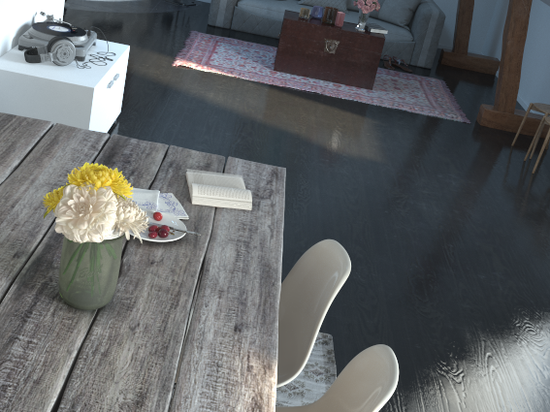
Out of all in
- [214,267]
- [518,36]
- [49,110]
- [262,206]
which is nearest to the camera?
[214,267]

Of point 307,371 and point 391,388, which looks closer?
point 391,388

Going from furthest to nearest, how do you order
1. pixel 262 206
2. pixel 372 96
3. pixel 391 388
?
pixel 372 96, pixel 262 206, pixel 391 388

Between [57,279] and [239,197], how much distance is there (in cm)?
83

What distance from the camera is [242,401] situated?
1.90m

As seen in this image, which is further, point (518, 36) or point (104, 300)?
point (518, 36)

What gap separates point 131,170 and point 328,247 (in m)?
0.75

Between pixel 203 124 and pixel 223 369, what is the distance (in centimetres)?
418

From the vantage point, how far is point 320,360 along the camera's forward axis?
11.7ft

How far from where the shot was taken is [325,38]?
7.71 metres

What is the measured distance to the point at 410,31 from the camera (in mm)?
9349

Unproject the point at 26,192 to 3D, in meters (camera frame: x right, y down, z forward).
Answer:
(-0.77, -0.04, 2.64)

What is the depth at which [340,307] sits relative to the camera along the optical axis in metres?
4.03

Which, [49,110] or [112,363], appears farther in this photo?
[49,110]

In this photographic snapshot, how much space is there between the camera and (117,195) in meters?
2.01

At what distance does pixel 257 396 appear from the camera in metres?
1.93

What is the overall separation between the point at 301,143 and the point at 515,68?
7.58ft

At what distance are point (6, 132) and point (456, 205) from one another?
3.32 metres

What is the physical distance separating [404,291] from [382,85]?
410 centimetres

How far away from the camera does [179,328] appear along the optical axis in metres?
2.12

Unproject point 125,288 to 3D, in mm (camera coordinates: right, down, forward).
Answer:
(-392, 216, 2243)

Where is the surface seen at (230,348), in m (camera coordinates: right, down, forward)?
(-0.11, 0.34, 2.08)

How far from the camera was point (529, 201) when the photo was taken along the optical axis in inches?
234
